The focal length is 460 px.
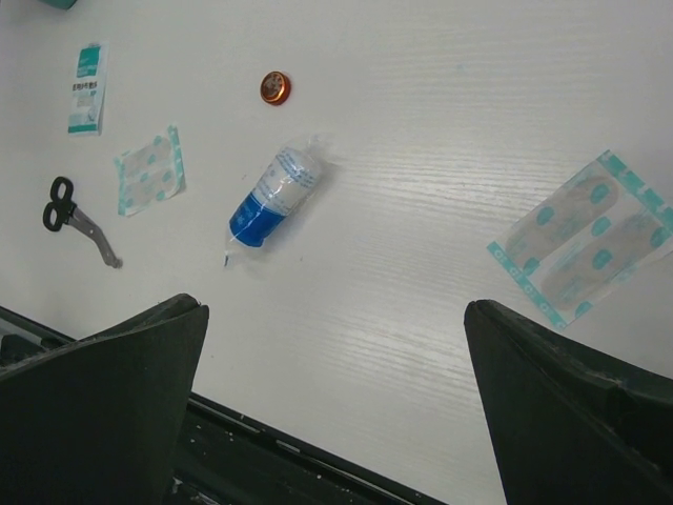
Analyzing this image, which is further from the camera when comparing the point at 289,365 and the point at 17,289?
the point at 17,289

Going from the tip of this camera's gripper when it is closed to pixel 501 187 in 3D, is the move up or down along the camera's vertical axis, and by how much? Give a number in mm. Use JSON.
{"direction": "up", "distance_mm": 58}

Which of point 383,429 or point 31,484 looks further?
point 383,429

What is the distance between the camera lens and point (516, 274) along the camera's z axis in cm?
27.7

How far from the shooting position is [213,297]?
394 mm

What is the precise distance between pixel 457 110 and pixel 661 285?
0.516ft

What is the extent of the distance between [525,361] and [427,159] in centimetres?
22.2

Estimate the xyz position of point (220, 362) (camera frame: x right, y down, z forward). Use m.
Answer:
(-0.099, 0.094, 0.388)

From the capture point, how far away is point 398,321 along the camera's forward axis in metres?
0.313

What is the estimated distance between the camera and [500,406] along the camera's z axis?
0.388 ft

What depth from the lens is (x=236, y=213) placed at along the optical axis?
1.153 feet

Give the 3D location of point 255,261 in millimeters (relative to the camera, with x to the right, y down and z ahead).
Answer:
(-67, 7, 374)

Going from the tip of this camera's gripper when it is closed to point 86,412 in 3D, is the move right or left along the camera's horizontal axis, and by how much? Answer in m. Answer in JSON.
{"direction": "left", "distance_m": 0.044}

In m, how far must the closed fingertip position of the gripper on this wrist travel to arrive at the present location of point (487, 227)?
0.170

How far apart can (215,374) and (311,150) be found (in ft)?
0.675

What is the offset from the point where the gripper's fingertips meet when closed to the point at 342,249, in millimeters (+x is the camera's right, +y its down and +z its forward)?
(5, -20, 186)

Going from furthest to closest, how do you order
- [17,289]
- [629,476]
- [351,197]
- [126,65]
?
[17,289]
[126,65]
[351,197]
[629,476]

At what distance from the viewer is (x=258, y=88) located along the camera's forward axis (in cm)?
37.8

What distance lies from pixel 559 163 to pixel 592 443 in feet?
0.748

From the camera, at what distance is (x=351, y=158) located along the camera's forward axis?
334 mm

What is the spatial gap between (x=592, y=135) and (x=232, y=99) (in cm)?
28.0

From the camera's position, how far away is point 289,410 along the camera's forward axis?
35.3cm

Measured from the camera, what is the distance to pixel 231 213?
1.271ft

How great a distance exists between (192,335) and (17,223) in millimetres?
538

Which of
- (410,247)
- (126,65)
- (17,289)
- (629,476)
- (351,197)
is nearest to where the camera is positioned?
(629,476)

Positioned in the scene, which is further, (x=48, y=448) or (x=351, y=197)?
(x=351, y=197)

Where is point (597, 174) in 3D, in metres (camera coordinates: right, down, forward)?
(0.150, -0.045, 0.257)
